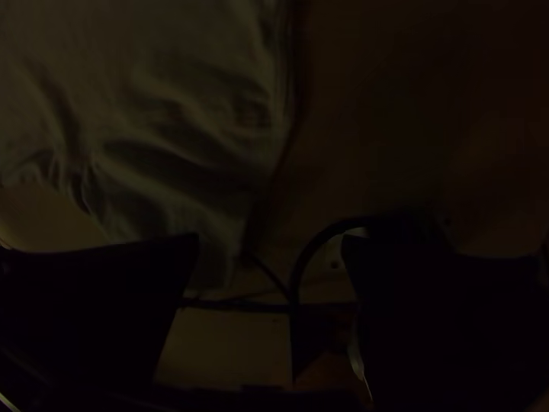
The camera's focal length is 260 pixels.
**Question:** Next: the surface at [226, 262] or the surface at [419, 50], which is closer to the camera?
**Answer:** The surface at [419, 50]

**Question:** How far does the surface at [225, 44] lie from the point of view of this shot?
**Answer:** 135 mm

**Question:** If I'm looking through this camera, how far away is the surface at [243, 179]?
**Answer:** 184 mm

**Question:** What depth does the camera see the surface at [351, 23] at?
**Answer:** 124 mm

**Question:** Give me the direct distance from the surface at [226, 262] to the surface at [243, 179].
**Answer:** 74 mm

